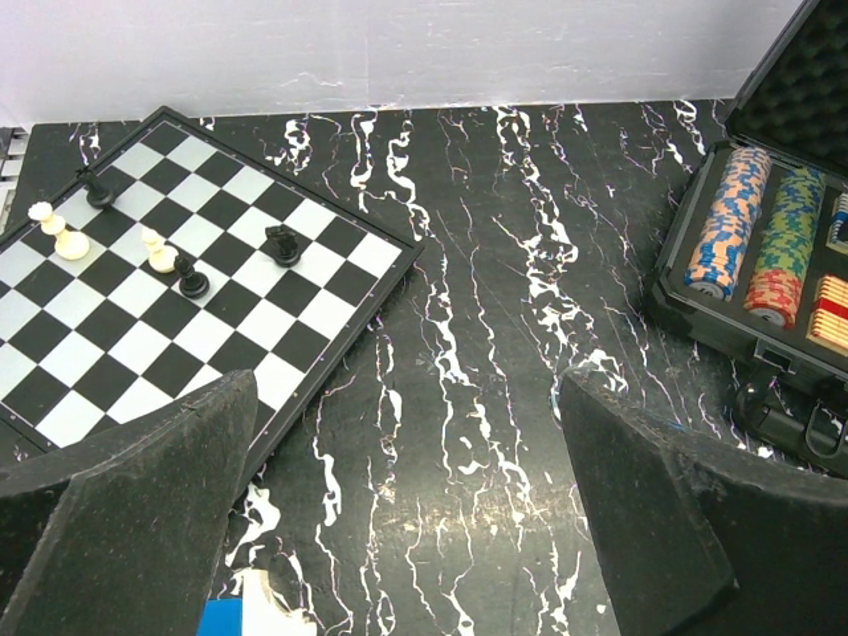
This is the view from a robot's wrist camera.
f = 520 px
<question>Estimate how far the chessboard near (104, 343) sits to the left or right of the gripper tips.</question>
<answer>Left by 24.7 centimeters.</answer>
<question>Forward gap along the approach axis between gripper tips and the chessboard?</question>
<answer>16.8 centimeters.</answer>
